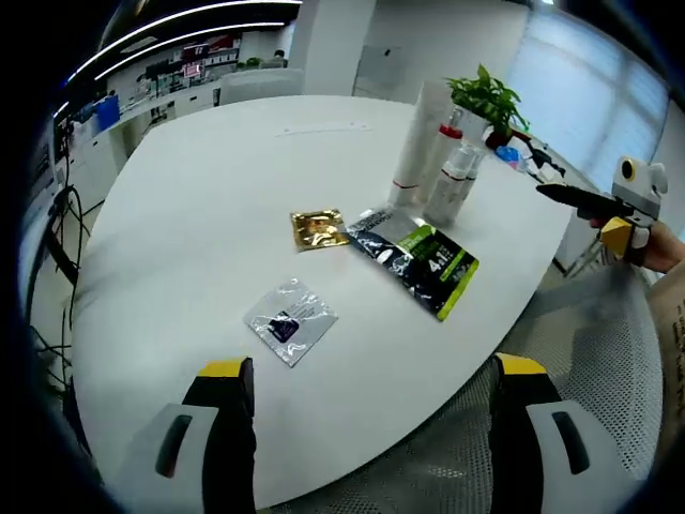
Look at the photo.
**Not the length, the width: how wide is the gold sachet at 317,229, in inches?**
~2.4 in

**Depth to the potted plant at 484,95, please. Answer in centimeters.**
~68.0 cm

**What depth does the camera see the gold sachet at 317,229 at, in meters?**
~0.260 m

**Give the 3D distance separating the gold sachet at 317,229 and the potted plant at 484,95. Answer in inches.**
~39.0 in

